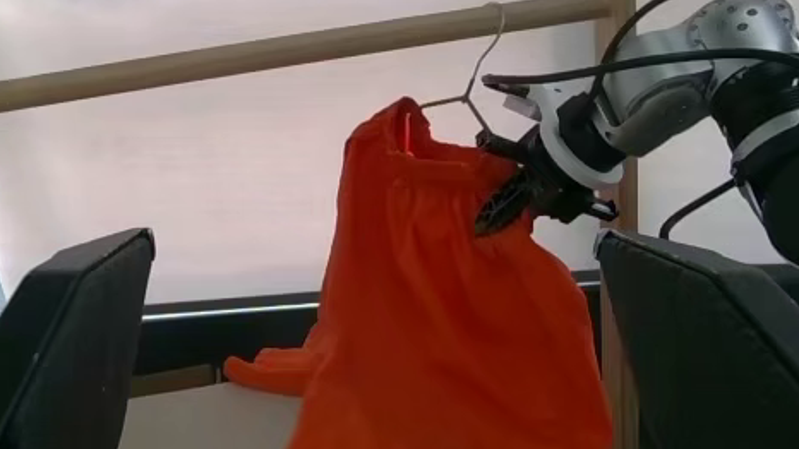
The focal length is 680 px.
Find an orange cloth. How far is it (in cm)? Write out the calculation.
Position in the image: (444, 377)
Opposite edges: (326, 273), (609, 428)
Size in pixels = sqrt((609 - 326)^2 + (428 - 273)^2) = 323 px
Actual size: about 26.2 cm
Depth = focal length * actual size / size in pixels = 680 * 26.2 / 323 = 55.2 cm
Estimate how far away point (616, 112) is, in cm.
43.4
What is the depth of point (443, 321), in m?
0.567
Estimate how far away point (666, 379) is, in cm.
8.9
